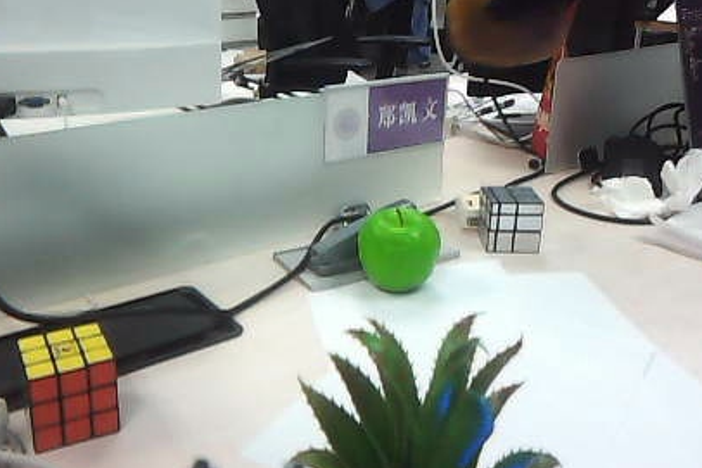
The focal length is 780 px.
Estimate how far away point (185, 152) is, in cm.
77.7
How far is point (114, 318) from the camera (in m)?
0.69
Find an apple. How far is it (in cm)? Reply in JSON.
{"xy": [398, 237], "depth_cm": 72.9}
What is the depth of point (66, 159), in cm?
71.1
